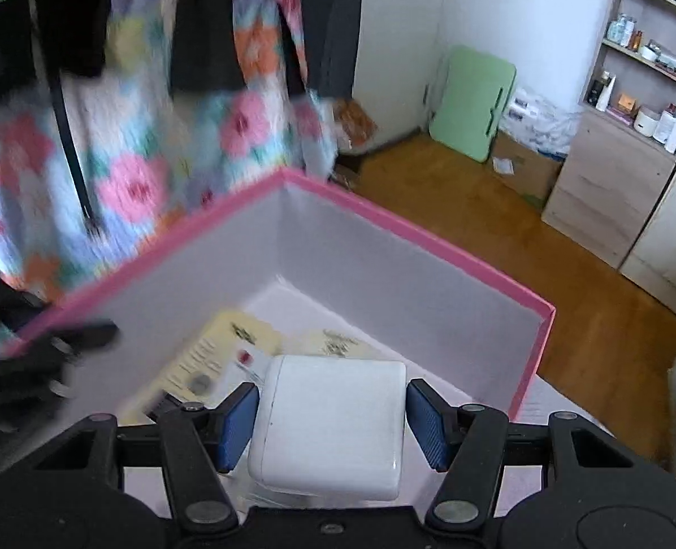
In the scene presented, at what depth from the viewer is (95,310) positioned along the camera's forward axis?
0.625 feet

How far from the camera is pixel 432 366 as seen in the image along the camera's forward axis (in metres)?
0.293

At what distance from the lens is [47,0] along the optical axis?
1.284 ft

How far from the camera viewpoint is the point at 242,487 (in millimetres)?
200

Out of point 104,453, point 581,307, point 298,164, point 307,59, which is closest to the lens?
point 104,453

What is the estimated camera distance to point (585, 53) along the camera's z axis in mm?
1472

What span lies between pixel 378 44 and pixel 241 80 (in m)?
1.059

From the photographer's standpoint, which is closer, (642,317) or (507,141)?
(642,317)

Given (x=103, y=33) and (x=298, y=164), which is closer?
(x=103, y=33)

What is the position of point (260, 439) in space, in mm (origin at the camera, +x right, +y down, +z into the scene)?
(-23, 50, 120)

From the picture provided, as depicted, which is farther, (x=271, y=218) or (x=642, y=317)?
(x=642, y=317)

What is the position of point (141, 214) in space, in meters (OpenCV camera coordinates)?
(-0.396, -0.125, 0.779)

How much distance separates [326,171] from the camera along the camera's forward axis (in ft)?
3.976

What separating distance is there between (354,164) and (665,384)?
4.995ft

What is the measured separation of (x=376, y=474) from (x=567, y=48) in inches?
81.68

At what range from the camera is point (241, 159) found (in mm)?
995

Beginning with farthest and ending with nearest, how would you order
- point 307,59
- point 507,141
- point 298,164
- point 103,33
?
1. point 507,141
2. point 298,164
3. point 307,59
4. point 103,33

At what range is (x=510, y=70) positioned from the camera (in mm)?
1801

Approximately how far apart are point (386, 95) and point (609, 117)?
102.7 centimetres

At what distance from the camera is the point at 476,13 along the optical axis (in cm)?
174.6

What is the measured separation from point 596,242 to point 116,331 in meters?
1.938

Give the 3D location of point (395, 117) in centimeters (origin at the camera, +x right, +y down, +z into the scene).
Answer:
(29.4, -80.8, 204.9)

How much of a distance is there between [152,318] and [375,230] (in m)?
0.147
